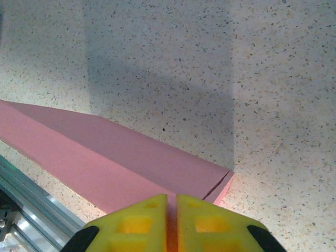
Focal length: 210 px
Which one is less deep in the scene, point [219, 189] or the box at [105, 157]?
The box at [105, 157] sits closer.
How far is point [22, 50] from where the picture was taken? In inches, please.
Around 15in.
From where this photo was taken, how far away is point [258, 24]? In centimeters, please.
Approximately 22cm.
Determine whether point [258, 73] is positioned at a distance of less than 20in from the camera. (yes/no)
Yes.
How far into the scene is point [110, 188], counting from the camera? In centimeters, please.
It's 12cm away.
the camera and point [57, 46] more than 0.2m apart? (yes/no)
Yes.
